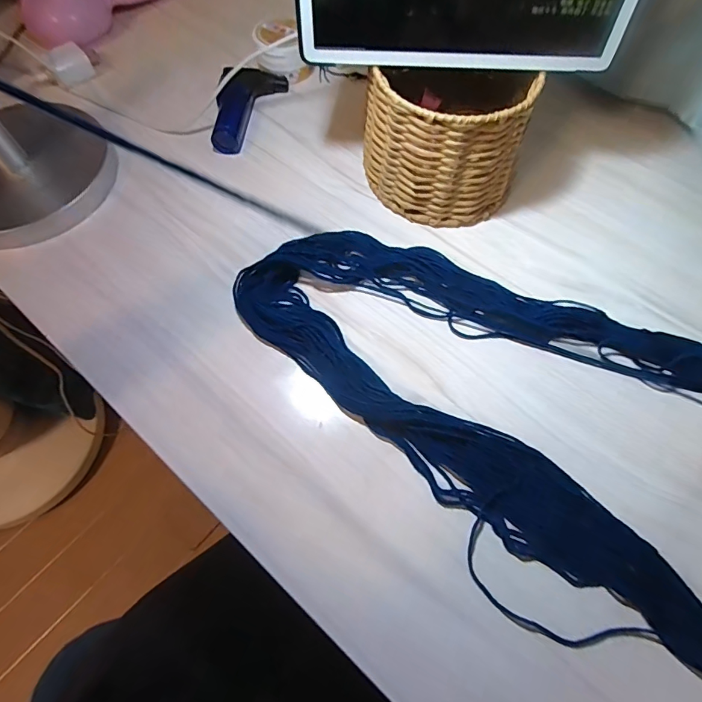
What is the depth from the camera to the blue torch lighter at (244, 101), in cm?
46.6
